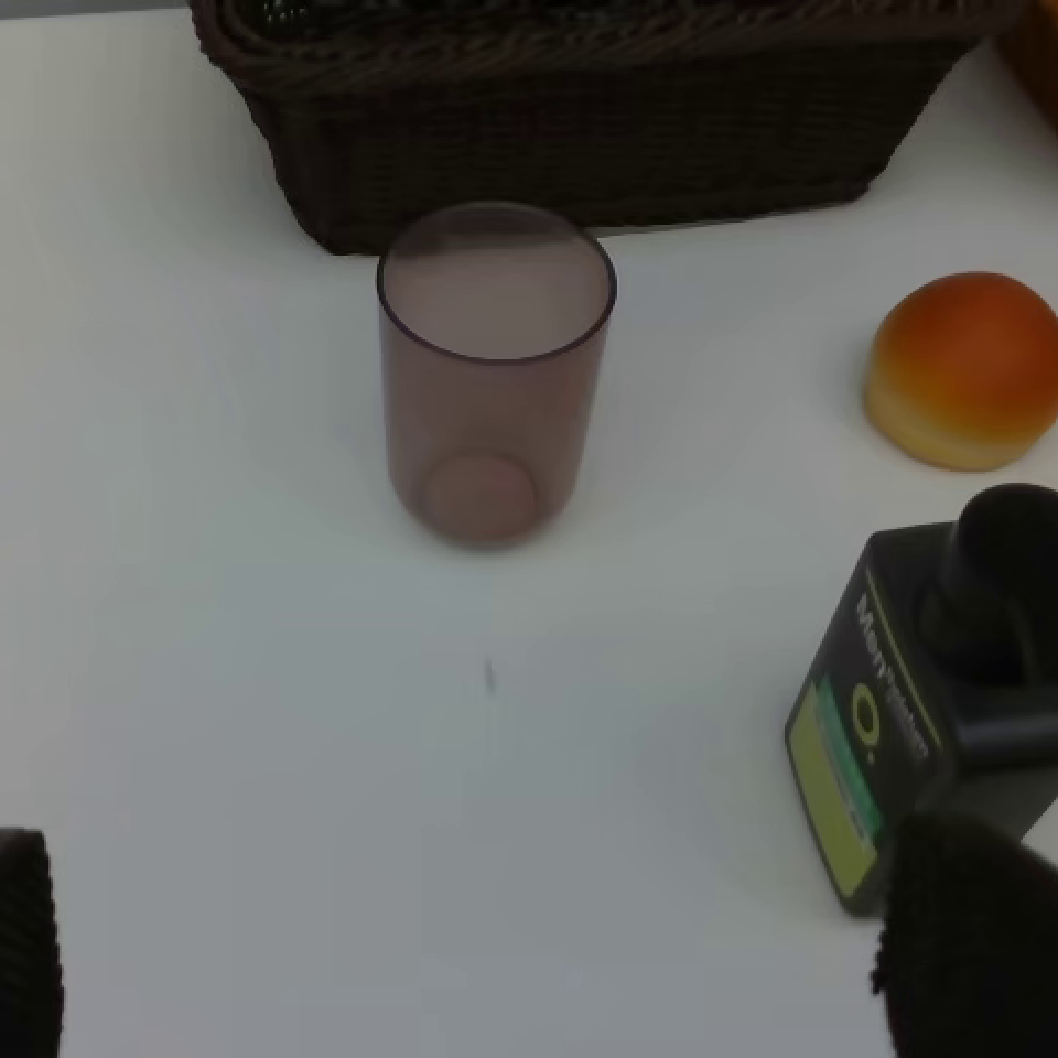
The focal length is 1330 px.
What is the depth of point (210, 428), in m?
0.463
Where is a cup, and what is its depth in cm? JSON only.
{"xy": [492, 371], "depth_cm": 35.4}
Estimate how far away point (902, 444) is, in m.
0.457
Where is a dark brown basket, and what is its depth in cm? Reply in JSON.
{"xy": [598, 133], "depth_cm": 47.9}
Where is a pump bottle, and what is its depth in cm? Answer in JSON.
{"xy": [951, 695], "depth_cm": 28.3}
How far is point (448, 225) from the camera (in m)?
0.389
